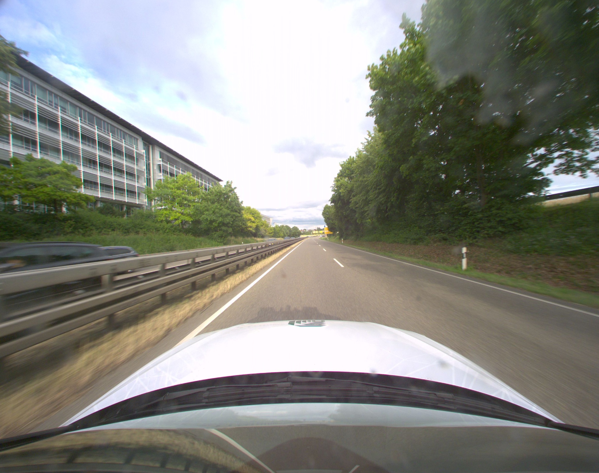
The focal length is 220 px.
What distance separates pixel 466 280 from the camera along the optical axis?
7182 mm

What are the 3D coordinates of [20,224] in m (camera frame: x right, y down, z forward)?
(-23.52, -0.89, 18.64)

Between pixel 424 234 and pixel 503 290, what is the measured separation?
15883 millimetres

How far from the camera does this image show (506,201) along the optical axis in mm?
12734

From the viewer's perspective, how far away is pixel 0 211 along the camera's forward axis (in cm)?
1888

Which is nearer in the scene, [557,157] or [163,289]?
[163,289]

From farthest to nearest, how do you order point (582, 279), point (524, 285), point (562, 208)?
point (562, 208), point (582, 279), point (524, 285)

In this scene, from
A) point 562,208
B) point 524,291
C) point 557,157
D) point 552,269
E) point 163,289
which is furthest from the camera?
point 562,208

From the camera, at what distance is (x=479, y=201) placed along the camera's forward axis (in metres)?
13.4

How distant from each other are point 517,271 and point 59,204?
38.3 meters

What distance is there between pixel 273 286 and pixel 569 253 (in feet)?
37.4

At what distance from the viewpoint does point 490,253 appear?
1204cm

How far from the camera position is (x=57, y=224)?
21292 mm

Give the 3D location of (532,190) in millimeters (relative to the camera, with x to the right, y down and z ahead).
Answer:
(11895, -2302, 11640)

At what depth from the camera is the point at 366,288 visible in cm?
640

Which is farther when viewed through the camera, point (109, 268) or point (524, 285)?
point (524, 285)

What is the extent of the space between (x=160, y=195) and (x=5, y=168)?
34810 mm

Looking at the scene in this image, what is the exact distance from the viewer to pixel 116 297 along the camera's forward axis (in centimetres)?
330

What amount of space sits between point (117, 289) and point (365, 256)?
566 inches

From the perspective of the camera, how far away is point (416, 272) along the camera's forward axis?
9.08 m

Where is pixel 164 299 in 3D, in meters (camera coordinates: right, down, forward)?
(-3.14, 1.43, 5.05)

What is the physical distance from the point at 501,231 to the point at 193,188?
42483 millimetres

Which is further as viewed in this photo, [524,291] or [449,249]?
[449,249]
